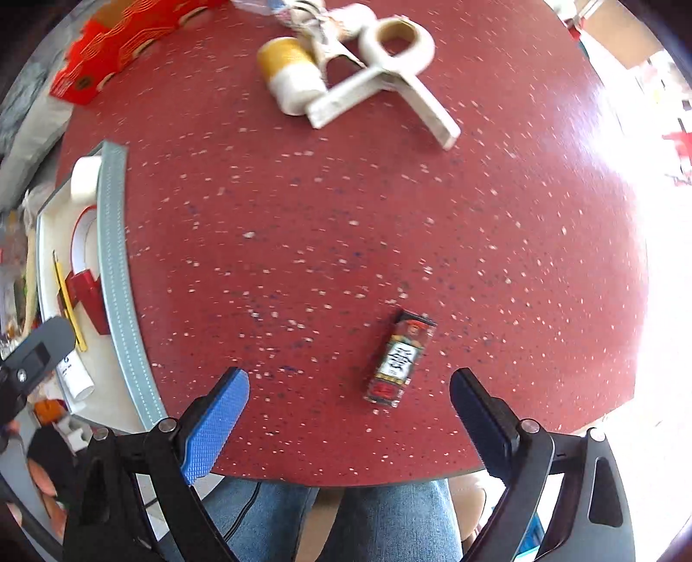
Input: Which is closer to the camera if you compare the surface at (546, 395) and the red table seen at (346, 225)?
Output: The red table seen at (346, 225).
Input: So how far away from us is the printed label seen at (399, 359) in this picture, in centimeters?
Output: 17.7 cm.
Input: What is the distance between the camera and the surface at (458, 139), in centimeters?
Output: 16.6 cm.
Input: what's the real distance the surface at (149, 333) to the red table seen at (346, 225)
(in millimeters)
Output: 201 mm.
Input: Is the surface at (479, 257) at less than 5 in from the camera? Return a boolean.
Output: False
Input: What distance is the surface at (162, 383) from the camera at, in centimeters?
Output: 20.1 cm.
